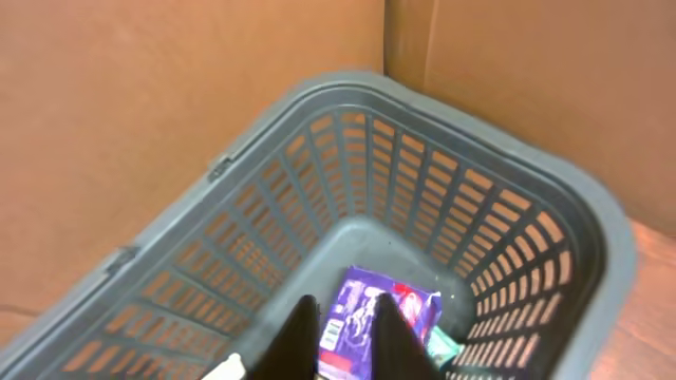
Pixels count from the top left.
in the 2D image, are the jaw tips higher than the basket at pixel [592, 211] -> no
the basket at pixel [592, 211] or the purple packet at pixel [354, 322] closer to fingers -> basket
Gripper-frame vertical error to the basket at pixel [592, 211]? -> 1.8 inches down
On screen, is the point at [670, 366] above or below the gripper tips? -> below
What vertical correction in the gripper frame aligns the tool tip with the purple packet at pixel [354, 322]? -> 9.6 inches down
